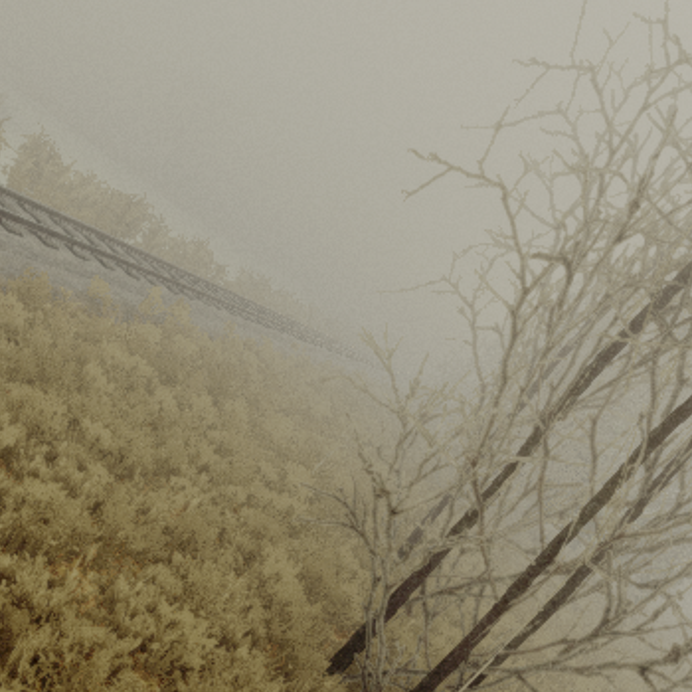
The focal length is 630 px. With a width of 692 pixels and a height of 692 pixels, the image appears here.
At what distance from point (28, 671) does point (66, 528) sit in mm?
1460

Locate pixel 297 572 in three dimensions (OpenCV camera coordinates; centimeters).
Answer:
(-61, 276, 742)

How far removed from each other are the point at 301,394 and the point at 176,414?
979cm

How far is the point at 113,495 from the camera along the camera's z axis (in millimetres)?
6433

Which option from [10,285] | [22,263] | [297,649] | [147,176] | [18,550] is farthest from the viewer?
[147,176]

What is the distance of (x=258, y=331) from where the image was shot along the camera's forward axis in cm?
2226

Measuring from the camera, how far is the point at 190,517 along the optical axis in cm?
714

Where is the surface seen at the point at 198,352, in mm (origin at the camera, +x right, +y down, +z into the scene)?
(-3379, 202, 14127)

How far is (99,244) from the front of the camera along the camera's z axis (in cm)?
1565

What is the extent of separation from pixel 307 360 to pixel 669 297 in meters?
18.9

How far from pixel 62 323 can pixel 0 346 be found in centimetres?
163

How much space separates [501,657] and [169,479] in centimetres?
479

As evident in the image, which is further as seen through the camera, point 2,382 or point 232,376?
point 232,376

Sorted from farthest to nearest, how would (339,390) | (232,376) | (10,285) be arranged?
(339,390)
(232,376)
(10,285)

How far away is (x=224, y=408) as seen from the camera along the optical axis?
11744mm

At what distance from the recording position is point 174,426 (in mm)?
9684

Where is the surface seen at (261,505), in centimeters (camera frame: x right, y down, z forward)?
(-129, 242, 926)

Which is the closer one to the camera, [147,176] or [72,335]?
[72,335]

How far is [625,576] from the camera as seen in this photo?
636 centimetres

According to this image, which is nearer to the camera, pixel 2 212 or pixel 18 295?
pixel 18 295

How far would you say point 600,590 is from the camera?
6.52 m

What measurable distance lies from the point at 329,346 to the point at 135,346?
898 inches
